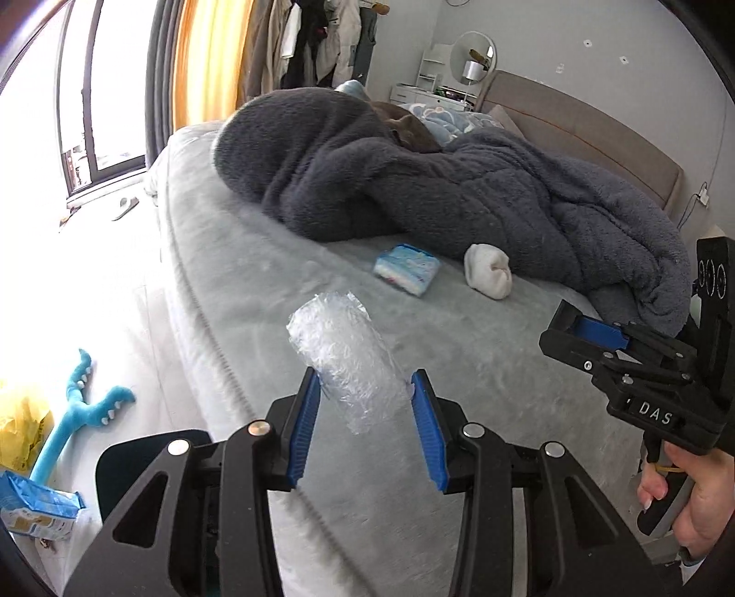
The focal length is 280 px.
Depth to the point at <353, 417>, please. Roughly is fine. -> 11 cm from the camera.
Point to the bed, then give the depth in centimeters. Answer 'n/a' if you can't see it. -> <276, 294>, 24 cm
